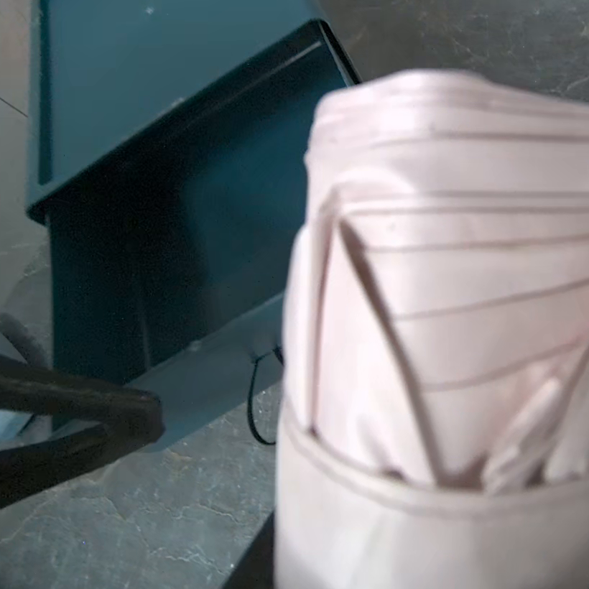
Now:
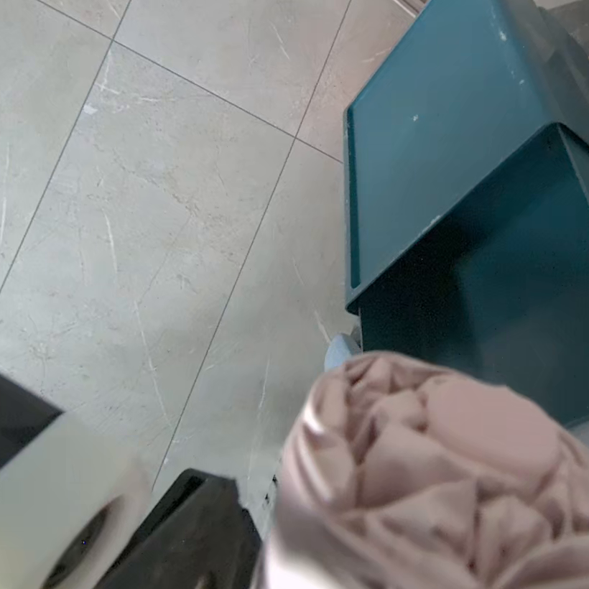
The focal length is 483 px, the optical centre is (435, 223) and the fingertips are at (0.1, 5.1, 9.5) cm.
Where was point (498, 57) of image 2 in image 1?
out of view
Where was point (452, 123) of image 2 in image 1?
[202, 15]
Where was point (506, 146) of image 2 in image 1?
[268, 36]
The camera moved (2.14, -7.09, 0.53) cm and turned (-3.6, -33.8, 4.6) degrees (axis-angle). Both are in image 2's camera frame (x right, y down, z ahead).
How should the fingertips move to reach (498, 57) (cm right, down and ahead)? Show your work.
Match in image 1: out of view, so can't triangulate
Depth by eye ~ 28.8 cm
Right of the camera ~ 3.7 cm
Down from the camera ~ -9.2 cm
Offset = (right, down, depth) - fingertips = (3.7, -9.2, 28.8) - (0.1, 5.1, 9.5) = (3.6, -14.3, 19.3) cm
Between the fingers? no
